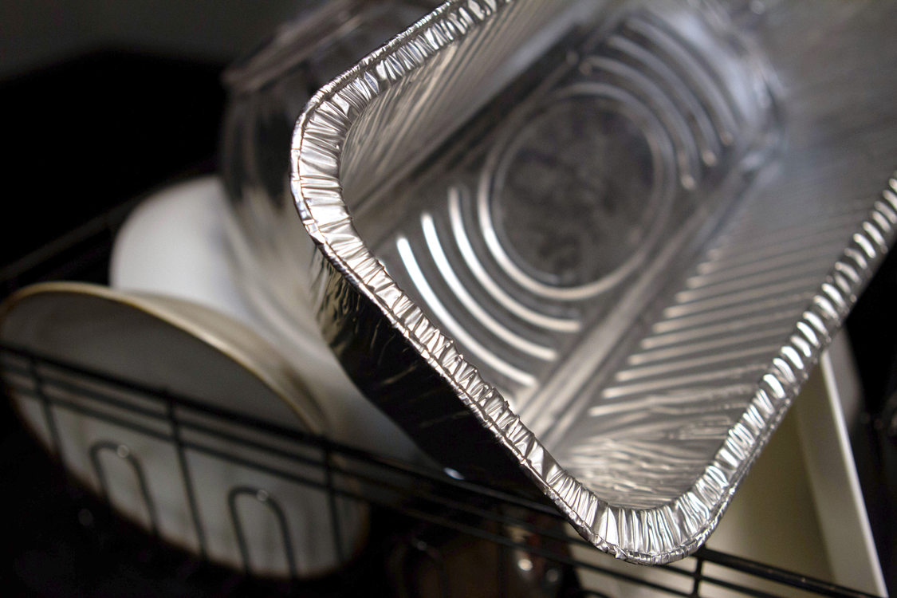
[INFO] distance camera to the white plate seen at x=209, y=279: 560 mm.
